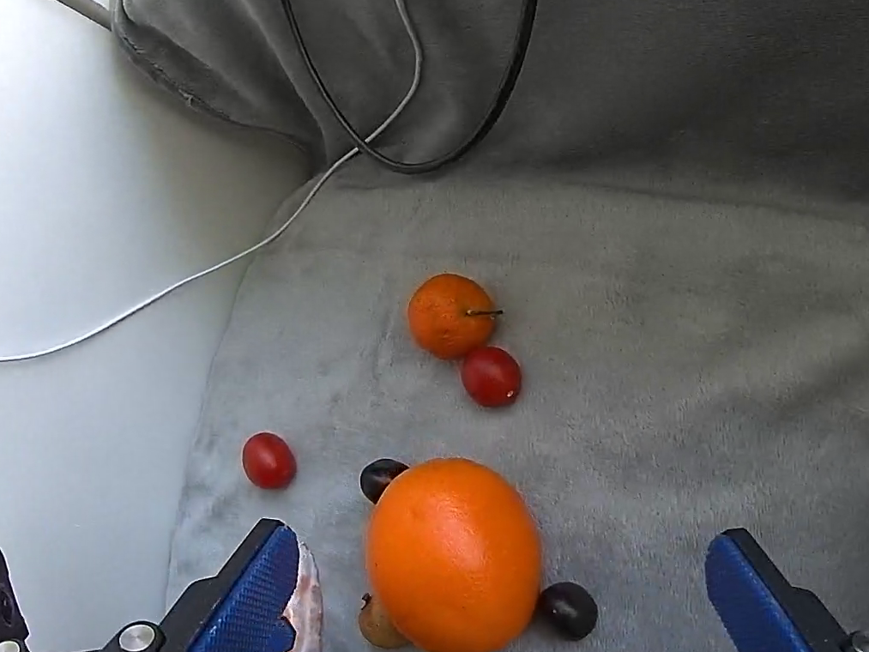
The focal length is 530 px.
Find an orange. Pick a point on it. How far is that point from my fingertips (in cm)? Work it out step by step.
Where the fingertips would meet: pixel (500, 528), depth ≈ 12.9 cm
Orange: pixel (455, 558), depth ≈ 16.2 cm
Forward = object depth - fingertip depth = 16.2 - 12.9 = 3.3 cm
Right of the fingertips ≈ -1.4 cm
Down from the fingertips ≈ 1.9 cm
Distance = √(forward² + right² + down²) = √(3.3² + (-1.4)² + 1.9²) = 4.1 cm
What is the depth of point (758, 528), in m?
0.159
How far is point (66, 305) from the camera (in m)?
0.253
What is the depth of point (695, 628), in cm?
16.2
